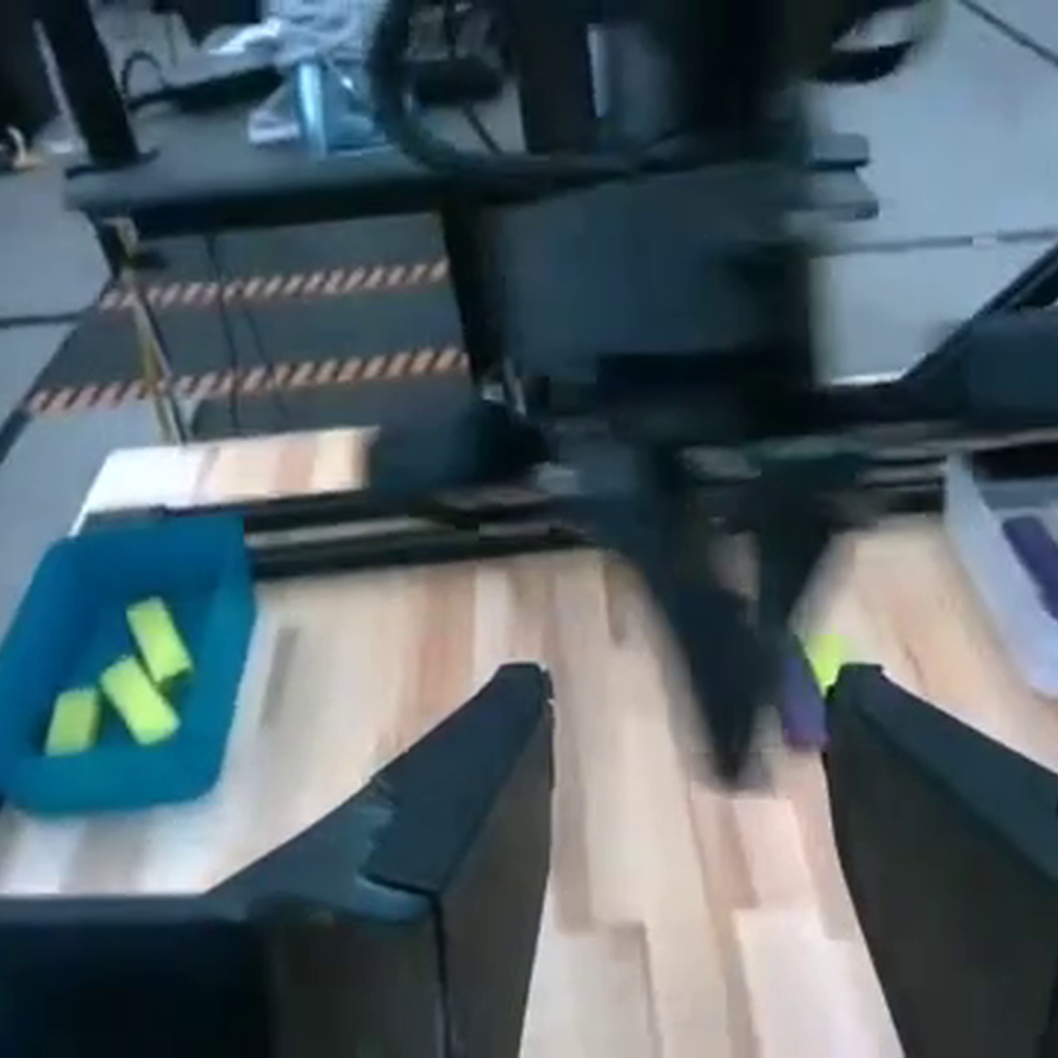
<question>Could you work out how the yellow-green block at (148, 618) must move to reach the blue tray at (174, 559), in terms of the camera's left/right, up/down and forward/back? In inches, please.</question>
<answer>0.6in to the right, 1.5in up, 0.3in forward</answer>
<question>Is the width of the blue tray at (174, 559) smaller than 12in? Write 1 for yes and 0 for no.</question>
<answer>1</answer>
